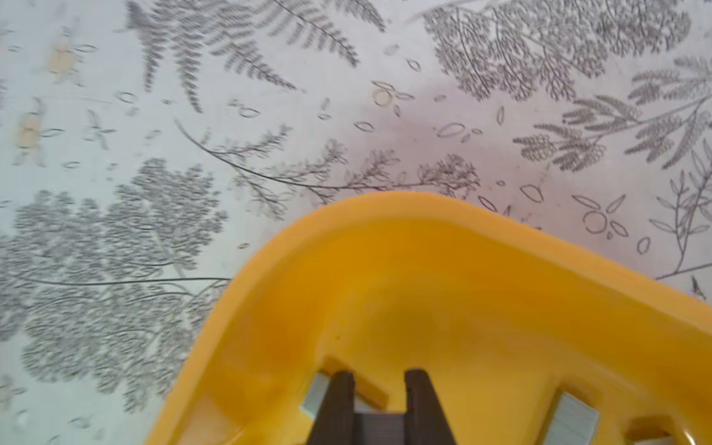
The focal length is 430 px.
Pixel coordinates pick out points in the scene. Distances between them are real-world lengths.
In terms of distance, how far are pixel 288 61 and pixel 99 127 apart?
0.090m

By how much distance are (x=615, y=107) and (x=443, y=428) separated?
14.3 centimetres

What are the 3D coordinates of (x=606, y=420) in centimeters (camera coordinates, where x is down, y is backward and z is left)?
(5.9, -14.6, -8.2)

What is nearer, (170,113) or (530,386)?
(530,386)

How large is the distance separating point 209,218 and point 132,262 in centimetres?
3.5

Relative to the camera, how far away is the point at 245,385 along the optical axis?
0.424 feet

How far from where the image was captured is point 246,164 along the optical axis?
185 mm

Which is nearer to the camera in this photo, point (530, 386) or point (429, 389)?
point (429, 389)

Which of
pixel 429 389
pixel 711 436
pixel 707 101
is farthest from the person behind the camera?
pixel 707 101

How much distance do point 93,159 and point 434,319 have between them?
6.30 inches

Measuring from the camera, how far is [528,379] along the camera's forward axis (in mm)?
151

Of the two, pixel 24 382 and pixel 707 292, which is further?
pixel 24 382

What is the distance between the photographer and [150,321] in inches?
7.16

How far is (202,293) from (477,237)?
119 millimetres

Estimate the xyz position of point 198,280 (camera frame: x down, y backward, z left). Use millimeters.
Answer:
(20, -181, 62)

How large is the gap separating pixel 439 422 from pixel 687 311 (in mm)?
59

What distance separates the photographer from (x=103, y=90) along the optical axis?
202mm

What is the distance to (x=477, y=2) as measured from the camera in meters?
0.178

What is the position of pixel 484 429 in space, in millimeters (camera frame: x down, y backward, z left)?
(63, -152, -43)

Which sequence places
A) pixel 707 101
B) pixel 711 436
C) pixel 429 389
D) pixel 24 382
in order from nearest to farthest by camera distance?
1. pixel 429 389
2. pixel 711 436
3. pixel 707 101
4. pixel 24 382

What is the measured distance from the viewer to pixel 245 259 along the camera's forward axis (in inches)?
7.04

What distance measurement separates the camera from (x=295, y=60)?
18.8 centimetres

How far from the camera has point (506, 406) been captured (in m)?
0.152
